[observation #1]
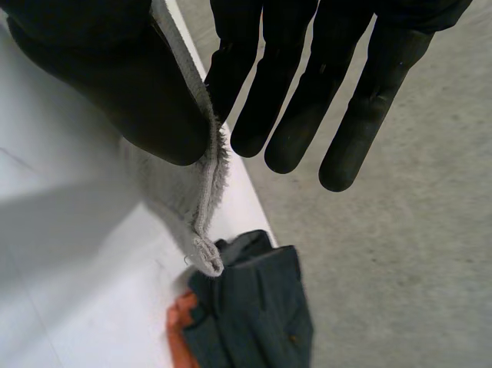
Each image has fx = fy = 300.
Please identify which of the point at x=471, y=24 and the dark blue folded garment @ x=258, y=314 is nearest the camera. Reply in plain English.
The dark blue folded garment @ x=258, y=314.
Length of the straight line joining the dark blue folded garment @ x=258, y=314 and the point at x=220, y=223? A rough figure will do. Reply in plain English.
251 mm or so.
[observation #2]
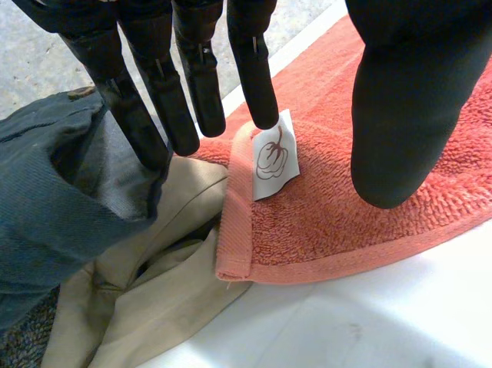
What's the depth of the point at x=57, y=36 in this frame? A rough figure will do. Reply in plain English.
Maybe 523 mm.
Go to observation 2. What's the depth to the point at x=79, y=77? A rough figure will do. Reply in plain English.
I'd say 546 mm.
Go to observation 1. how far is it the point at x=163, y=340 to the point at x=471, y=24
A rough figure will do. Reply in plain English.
roughly 709 mm
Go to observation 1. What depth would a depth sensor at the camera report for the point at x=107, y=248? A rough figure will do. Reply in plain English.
Approximately 352 mm.
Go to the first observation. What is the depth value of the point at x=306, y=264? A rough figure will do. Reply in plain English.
The point at x=306, y=264 sits about 753 mm away.
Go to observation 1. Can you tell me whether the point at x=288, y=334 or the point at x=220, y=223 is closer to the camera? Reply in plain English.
the point at x=288, y=334
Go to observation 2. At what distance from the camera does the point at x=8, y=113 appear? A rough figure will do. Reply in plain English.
About 499 mm from the camera.
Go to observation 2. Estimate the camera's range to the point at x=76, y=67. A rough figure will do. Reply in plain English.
Depth: 541 mm.
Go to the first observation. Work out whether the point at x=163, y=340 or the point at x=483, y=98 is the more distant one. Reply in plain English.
That's the point at x=483, y=98.
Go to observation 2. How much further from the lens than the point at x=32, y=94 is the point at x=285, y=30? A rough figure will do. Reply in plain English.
Around 250 mm, I think.
